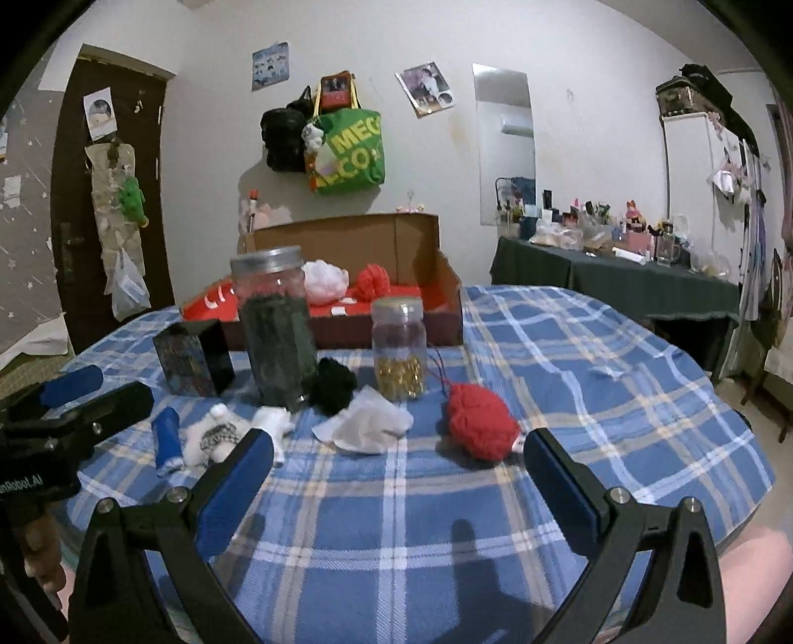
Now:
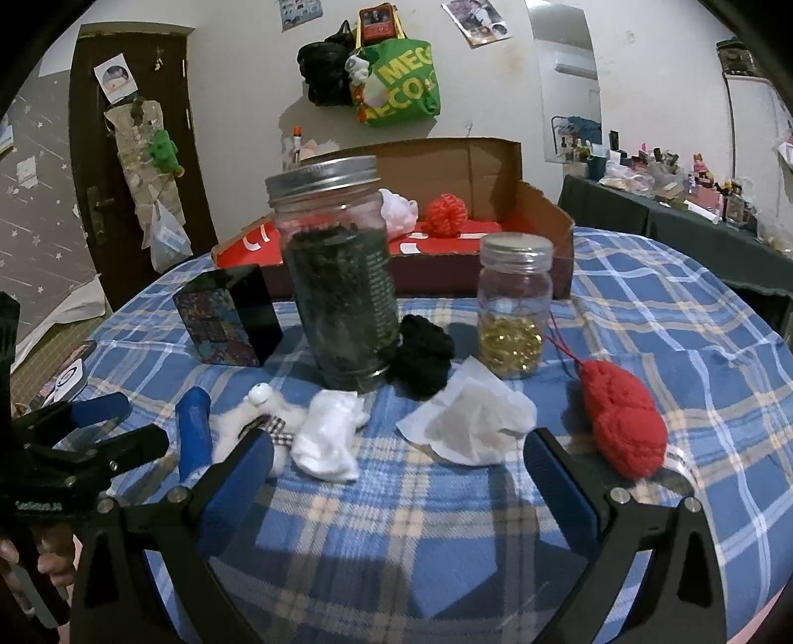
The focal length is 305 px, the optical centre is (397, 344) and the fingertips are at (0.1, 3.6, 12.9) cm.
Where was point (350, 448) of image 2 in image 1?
[279, 441]
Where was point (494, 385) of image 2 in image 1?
[381, 403]
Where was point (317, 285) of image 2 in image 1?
[261, 335]
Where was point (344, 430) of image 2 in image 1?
[275, 429]
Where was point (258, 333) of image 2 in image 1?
[217, 373]
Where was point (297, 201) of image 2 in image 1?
[250, 275]
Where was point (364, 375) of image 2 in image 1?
[292, 400]
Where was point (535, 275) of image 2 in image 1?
[411, 324]
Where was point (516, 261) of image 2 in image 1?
[397, 315]
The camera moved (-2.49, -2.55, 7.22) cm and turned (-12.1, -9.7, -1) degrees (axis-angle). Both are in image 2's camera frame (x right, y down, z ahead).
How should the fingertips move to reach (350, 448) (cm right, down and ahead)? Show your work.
Match in image 1: (279, 441)
Lens distortion: too large to triangulate
Estimated depth ~ 13.3 cm
Right of the camera ~ -2.2 cm
Down from the camera ~ 4.8 cm
From the fingertips = (right, down, depth) - fingertips = (-2.2, 4.8, 13.3) - (0.1, 3.6, 12.9) = (-2.3, 1.2, 0.4) cm
Would closing now pinch that exact spot? maybe
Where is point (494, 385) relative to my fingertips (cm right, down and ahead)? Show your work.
Match in image 1: (381, 403)
Lens distortion: small
Corrected for the turn = (381, 403) rotated by (12.1, 9.7, 1) degrees = (432, 338)
Disparity in x = 432 - 494 = -62 px
Pixels from centre = 432 - 397 = 35 px
Depth = (focal length * move right - pixels from centre * move ahead) / disparity = (305 * (-2.49) - 35 * 7.22) / (-62) = (-759.45 - 252.7) / (-62) = -1012.15 / (-62) = 16.3 cm
Right of the camera ~ 5.4 cm
Down from the camera ~ 2.3 cm
From the fingertips = (right, down, depth) - fingertips = (5.4, 2.3, 16.3) - (0.1, 3.6, 12.9) = (5.3, -1.3, 3.4) cm
Would closing now pinch that exact spot? no
